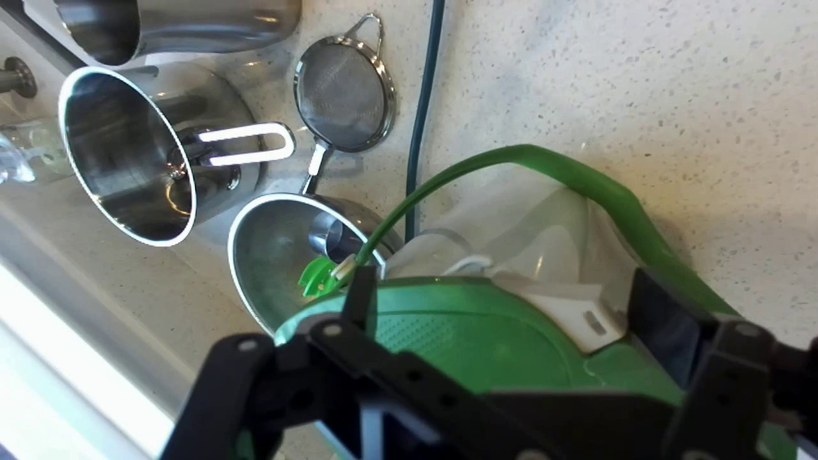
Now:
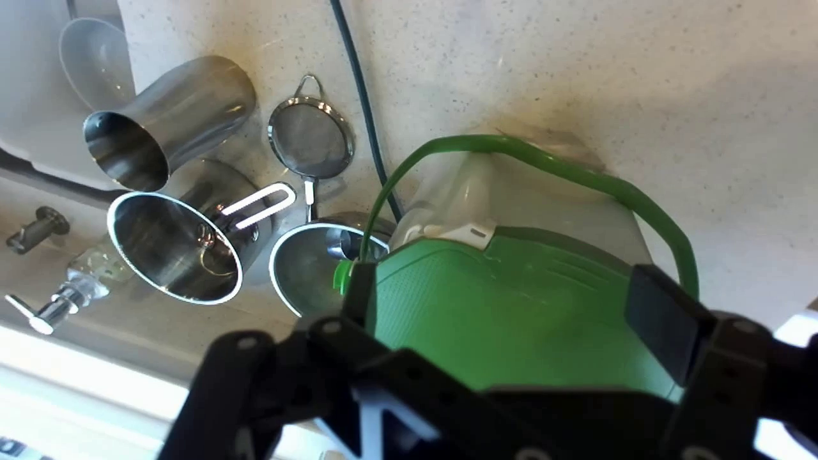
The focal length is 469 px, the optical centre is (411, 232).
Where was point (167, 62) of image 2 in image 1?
out of view
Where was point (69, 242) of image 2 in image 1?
[30, 109]
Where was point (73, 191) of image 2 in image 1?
[55, 54]
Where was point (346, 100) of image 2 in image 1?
[406, 65]
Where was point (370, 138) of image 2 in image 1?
[417, 122]
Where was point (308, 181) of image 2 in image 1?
[320, 146]
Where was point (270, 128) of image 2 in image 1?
[301, 63]
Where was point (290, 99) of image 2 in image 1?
[339, 37]
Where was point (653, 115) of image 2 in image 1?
[790, 235]
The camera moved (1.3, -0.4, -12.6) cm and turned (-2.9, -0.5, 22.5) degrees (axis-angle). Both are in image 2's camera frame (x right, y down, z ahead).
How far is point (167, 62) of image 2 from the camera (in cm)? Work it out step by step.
Same point in image 1: out of view, so can't triangulate
Depth ~ 53.4 cm
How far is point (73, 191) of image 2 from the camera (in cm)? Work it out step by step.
Same point in image 1: (55, 54)
Lens distortion: small
With the camera's turn undone = (55, 54) rotated by (2.9, 0.5, -22.5) degrees = (11, 180)
Parallax in x = 11 - 73 = -62 px
Pixels from centre = 11 - 411 = -400 px
Depth = (focal length * move right - pixels from centre * move ahead) / parallax = (469 * 1.3 - (-400) * (-12.6)) / (-62) = (609.7 - 5040) / (-62) = -4430.3 / (-62) = 71.5 cm
